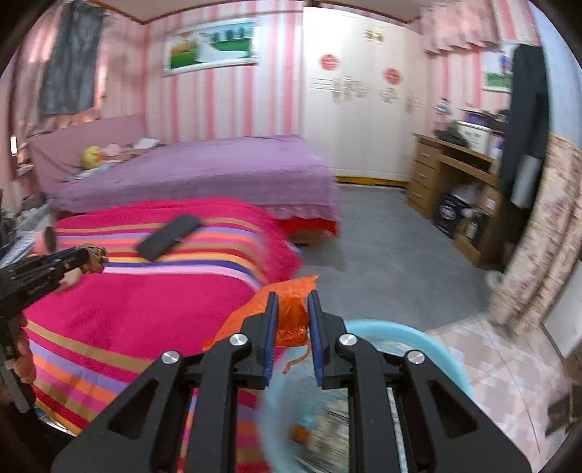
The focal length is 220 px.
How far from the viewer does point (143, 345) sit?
0.210 metres

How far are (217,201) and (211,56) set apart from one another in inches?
112.81

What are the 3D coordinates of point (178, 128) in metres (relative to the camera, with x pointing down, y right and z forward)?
(-1.532, -1.562, 2.548)

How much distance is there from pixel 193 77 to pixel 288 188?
2.553 m

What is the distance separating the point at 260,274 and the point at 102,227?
1.524 feet

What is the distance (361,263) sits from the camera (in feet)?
4.003

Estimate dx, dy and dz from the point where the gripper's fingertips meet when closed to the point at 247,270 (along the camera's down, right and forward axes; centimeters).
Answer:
(1.7, -7.6, 24.7)

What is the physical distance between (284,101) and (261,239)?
2.718m

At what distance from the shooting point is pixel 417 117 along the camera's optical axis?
2112 millimetres

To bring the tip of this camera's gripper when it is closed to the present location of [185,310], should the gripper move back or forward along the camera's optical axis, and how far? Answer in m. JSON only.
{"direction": "forward", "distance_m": 0.140}

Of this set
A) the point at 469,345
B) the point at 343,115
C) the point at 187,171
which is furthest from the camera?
the point at 343,115

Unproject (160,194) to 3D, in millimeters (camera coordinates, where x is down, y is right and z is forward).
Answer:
(-236, -700, 1036)

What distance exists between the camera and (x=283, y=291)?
124mm

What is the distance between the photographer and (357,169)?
2.439m

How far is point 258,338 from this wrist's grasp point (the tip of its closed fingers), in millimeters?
52

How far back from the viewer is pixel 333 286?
105.3 centimetres

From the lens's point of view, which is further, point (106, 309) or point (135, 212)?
point (135, 212)

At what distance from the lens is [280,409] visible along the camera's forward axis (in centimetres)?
18.0

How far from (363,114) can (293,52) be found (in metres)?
1.288

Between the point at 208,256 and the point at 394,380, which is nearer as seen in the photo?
the point at 394,380

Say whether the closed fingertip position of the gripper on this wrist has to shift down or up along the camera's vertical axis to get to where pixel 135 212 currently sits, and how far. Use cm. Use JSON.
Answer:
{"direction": "up", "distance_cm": 10.8}

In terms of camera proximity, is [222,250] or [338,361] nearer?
[338,361]

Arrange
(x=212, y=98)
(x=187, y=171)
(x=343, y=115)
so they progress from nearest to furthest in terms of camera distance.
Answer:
(x=187, y=171) → (x=343, y=115) → (x=212, y=98)

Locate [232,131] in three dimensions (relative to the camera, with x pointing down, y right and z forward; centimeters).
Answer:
(-143.3, -78.5, 267.0)

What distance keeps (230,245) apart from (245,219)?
108 millimetres

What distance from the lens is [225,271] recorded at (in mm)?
346

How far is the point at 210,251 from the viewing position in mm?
386
